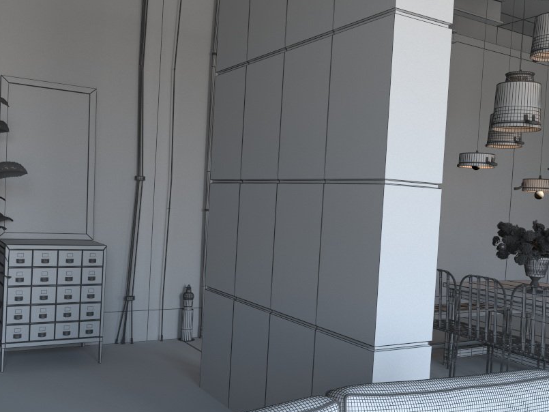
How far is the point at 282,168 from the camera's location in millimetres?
3757

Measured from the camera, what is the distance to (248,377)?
4012 millimetres

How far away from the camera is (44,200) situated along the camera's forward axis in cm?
547

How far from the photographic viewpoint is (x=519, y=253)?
520 centimetres

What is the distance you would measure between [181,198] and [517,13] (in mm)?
5629

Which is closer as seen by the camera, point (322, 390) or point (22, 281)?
point (322, 390)

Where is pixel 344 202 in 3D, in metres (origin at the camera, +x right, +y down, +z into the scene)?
(0.37, -0.02, 3.19)

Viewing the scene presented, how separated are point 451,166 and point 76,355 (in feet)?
17.5

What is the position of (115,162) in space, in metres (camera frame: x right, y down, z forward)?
(-1.54, -0.42, 5.90)

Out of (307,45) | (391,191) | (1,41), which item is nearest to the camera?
(391,191)

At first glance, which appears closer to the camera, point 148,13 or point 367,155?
point 367,155

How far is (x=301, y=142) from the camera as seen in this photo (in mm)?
3575

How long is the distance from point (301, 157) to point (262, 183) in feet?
1.62

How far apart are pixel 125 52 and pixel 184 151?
1100 millimetres

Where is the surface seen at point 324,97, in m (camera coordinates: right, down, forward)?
(0.28, -0.61, 3.39)

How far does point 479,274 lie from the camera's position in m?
8.57

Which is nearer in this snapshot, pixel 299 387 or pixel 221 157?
pixel 299 387

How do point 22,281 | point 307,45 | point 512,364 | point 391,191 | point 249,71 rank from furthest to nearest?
point 512,364 → point 22,281 → point 249,71 → point 307,45 → point 391,191

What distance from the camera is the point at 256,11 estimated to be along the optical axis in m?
4.15

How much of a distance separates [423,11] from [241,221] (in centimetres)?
186

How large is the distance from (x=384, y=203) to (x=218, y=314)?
77.5 inches

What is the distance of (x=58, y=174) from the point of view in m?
5.54

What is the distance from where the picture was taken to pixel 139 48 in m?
5.98
